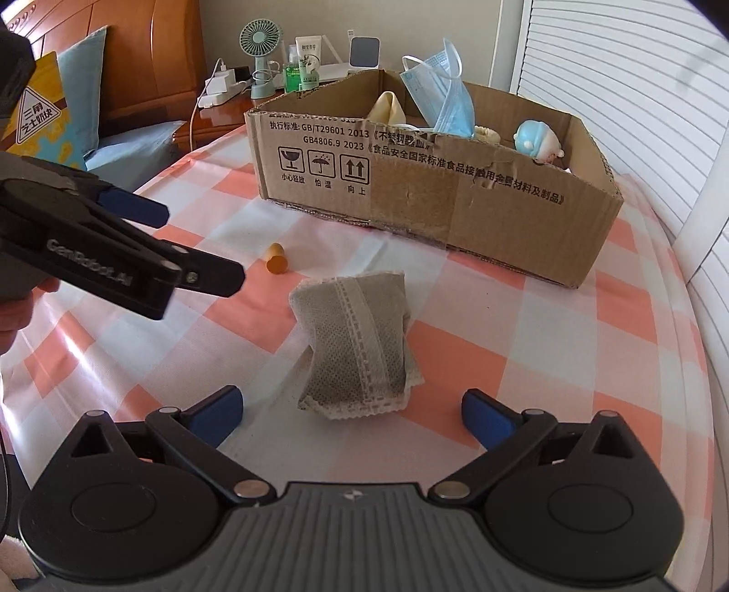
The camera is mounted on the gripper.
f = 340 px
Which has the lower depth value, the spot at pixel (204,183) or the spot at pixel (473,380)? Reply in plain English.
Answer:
I'd say the spot at pixel (473,380).
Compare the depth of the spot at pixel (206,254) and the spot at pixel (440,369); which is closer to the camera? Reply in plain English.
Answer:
The spot at pixel (206,254), by the look of it.
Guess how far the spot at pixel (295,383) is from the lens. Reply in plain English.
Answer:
Looks like 15.8 cm.
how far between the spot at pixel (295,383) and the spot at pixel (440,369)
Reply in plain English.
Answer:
Approximately 7.1 cm.
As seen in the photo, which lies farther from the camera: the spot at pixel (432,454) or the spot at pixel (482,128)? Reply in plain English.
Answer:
It's the spot at pixel (482,128).
